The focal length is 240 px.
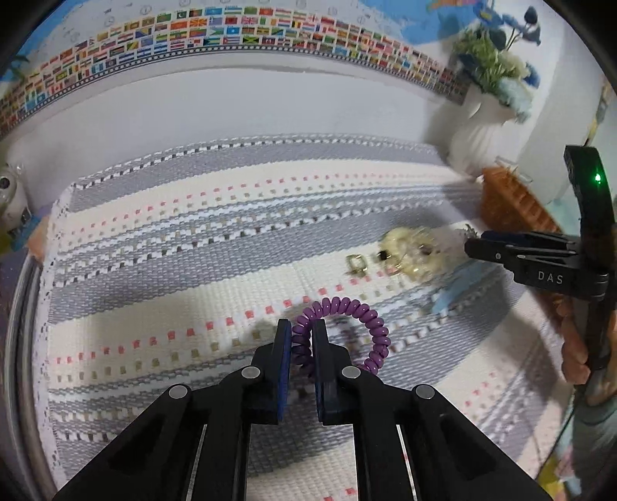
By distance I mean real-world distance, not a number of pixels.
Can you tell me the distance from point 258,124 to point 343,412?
293 millimetres

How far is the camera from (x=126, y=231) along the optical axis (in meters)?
0.16

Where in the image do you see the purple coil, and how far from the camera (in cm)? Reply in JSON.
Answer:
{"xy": [339, 335], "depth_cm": 14.1}

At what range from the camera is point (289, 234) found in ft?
0.61

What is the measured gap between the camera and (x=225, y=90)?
20.1cm

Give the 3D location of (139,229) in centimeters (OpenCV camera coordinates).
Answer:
(-13.7, -2.9, 16.2)

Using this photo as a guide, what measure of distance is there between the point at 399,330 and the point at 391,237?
0.274 ft

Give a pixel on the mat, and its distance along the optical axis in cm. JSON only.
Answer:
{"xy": [193, 269], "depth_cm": 15.3}

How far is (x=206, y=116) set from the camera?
0.710ft

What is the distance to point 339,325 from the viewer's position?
14.6cm

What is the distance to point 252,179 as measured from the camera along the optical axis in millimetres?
216

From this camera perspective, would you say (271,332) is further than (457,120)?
No

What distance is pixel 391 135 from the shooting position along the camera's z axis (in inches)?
13.26

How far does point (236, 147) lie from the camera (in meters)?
0.23

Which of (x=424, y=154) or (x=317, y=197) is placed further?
(x=424, y=154)

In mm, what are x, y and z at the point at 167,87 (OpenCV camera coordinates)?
(-143, -185, 167)

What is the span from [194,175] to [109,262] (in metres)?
0.12

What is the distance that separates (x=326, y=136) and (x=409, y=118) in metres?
0.17

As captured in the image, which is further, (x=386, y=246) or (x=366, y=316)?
(x=386, y=246)
